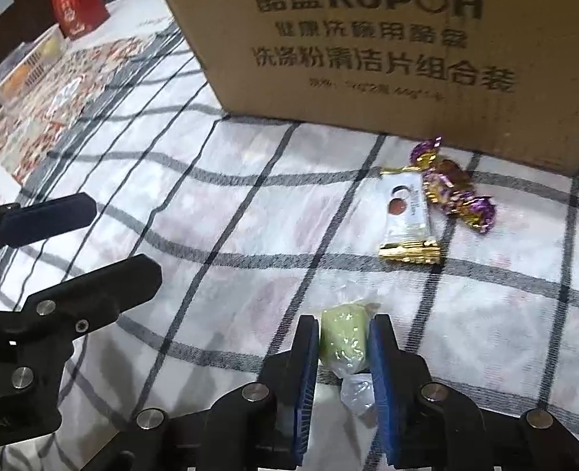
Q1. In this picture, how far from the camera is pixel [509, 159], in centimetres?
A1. 15.6

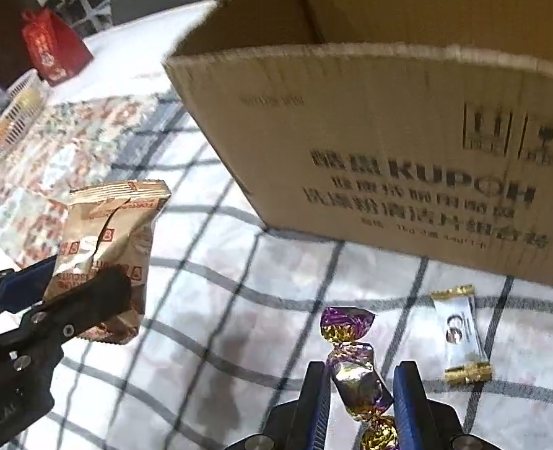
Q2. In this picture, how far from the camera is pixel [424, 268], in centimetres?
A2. 22.5

